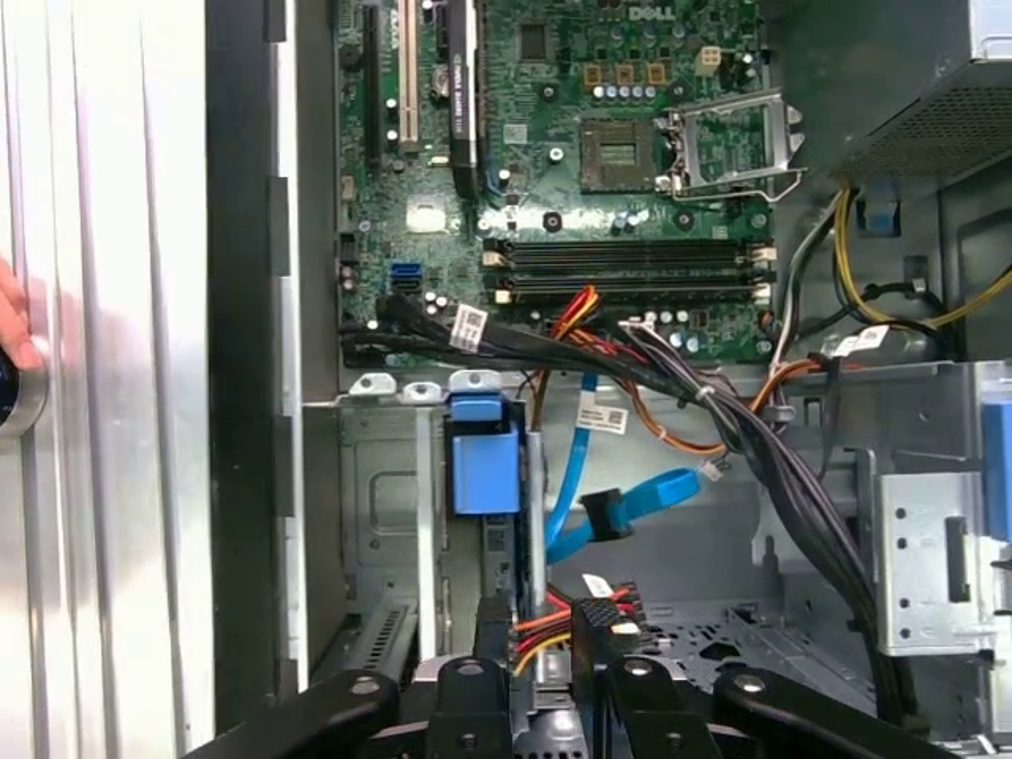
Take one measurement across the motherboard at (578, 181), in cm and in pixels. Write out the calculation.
Actual size ≈ 21.7 cm
Edge pixels: (340, 181), (732, 181)
Size in pixels = 732 - 340 = 392 px
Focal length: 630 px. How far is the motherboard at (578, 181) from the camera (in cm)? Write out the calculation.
Depth = focal length · actual size / size in pixels = 630 · 21.7 / 392 = 34.9 cm
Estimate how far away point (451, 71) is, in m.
0.288
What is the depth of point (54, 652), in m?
0.363
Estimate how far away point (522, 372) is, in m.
0.313
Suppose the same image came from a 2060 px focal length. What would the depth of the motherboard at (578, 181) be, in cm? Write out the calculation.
Depth = focal length · actual size / size in pixels = 2060 · 21.7 / 392 = 114.0 cm
